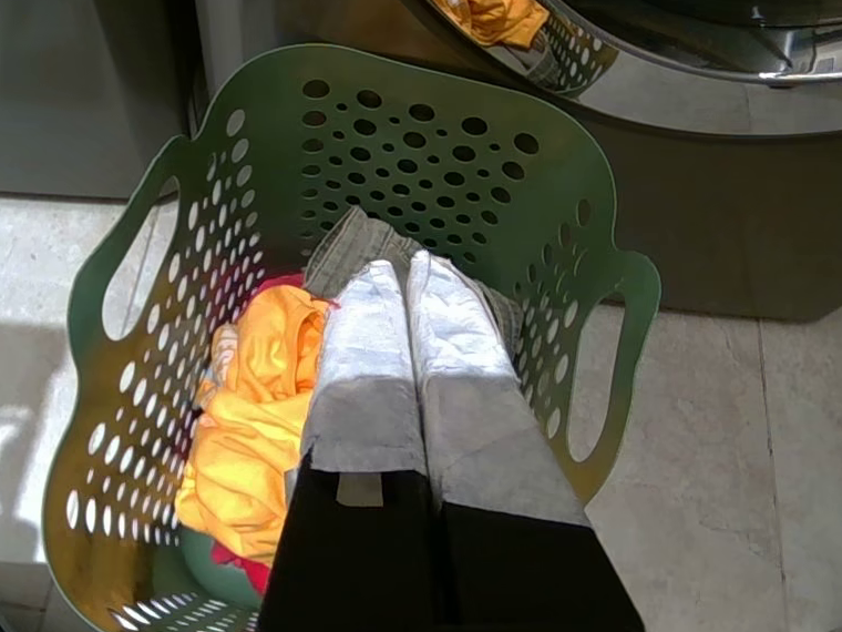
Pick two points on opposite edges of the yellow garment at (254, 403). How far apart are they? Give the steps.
Physical span ≈ 20.9 cm
Edges: (222, 543), (282, 286)
Apparent span = √((282 − 222)² + (543 − 286)²) = 264 px
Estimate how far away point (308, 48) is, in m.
0.479
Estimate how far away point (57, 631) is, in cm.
61.3
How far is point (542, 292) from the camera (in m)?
0.539
